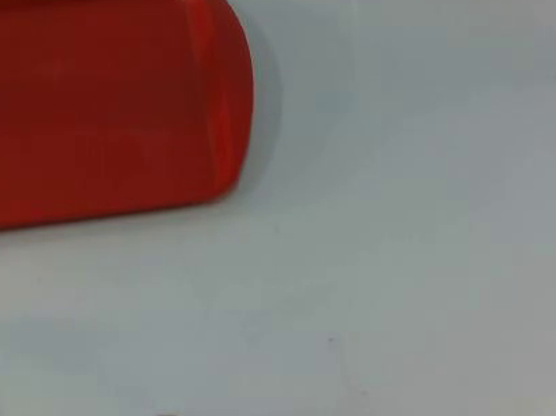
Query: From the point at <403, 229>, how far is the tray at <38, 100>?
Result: 27.9cm
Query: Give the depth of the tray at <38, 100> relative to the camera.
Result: 59.9cm
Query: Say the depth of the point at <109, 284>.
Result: 48.7cm
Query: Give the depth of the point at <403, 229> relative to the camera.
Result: 51.4cm
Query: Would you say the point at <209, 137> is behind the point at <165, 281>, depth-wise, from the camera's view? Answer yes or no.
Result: yes
